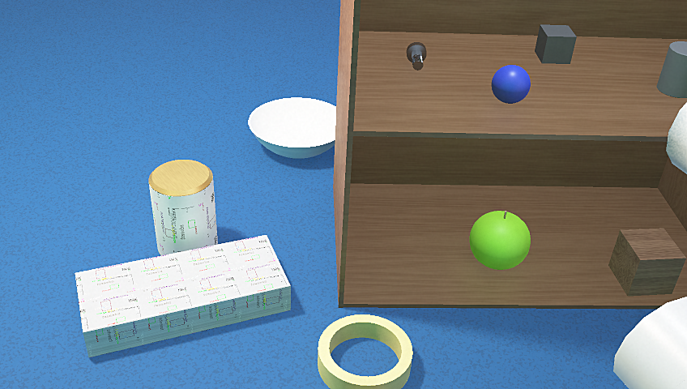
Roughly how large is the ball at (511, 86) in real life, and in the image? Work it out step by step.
Physical span ≈ 3.9 cm
Edge pixels: (511, 65), (511, 103)
Span in pixels = 103 - 65 = 38 px
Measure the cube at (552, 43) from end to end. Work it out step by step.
Physical span ≈ 4.3 cm
Edge pixels: (536, 43), (574, 45)
Span in pixels = √((574 - 536)² + (45 - 43)²) = 38 px
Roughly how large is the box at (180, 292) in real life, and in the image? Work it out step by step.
Physical span ≈ 21.9 cm
Edge pixels: (81, 315), (281, 269)
Span in pixels = √((281 - 81)² + (315 - 269)²) = 205 px
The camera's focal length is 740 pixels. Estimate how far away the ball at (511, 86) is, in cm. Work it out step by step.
Depth = focal length · physical span / span in pixels = 740 · 3.9 / 38 = 75.9 cm
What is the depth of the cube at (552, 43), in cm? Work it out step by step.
Depth = focal length · physical span / span in pixels = 740 · 4.3 / 38 = 83.7 cm
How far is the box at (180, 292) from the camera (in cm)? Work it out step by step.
Depth = focal length · physical span / span in pixels = 740 · 21.9 / 205 = 79.1 cm
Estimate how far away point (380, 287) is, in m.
0.872
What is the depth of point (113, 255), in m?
0.907
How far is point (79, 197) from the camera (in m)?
1.003
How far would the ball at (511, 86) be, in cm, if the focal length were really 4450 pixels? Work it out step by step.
Depth = focal length · physical span / span in pixels = 4450 · 3.9 / 38 = 456.7 cm
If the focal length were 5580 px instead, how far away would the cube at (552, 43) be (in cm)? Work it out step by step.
Depth = focal length · physical span / span in pixels = 5580 · 4.3 / 38 = 631.4 cm
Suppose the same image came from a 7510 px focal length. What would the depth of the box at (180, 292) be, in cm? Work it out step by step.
Depth = focal length · physical span / span in pixels = 7510 · 21.9 / 205 = 802.3 cm
